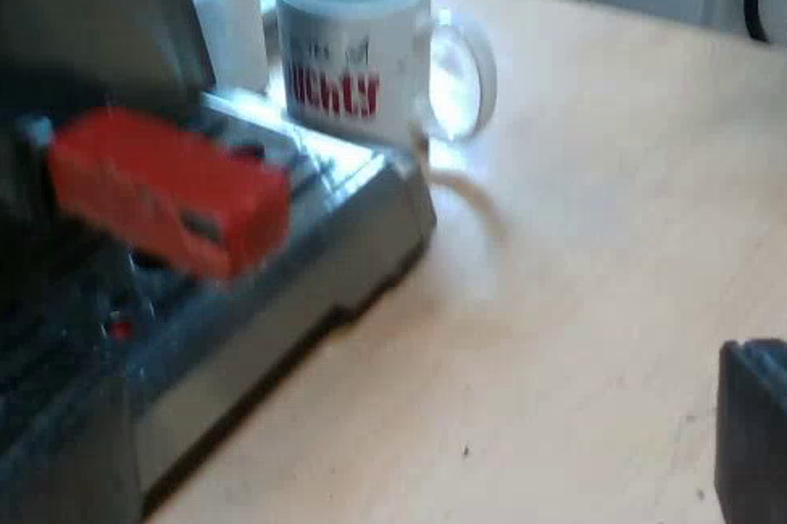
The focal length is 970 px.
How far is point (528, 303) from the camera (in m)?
0.44
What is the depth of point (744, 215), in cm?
49.1
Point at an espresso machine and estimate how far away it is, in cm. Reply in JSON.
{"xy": [66, 349], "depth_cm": 34.3}
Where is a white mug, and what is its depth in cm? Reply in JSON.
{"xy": [363, 42], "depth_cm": 48.1}
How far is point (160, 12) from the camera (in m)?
0.45
